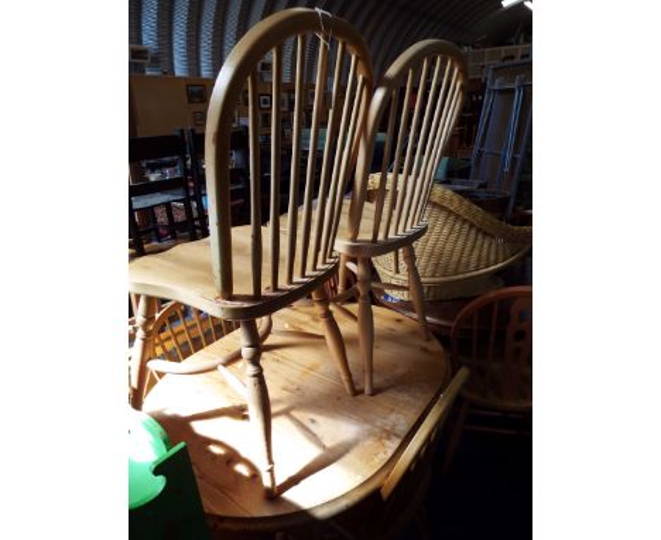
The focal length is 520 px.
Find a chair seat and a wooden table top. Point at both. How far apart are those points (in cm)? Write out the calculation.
Chair seat: at (199, 282), depth ≈ 99.8 cm
Wooden table top: at (304, 416), depth ≈ 128.4 cm
Offset in the image plane ≈ 38.8 cm
Depth offset = 128.4 - 99.8 = 28.6 cm
Straight-line distance = sqrt(offset in the image plane^2 + depth offset^2) = sqrt(38.8^2 + 28.6^2) = 48.2 cm
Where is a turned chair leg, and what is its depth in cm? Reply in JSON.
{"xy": [259, 402], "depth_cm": 99.5}
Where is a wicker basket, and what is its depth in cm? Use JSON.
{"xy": [456, 249], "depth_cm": 179.0}
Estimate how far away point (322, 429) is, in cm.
124.5
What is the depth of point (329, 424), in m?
1.257
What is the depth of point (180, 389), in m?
1.369
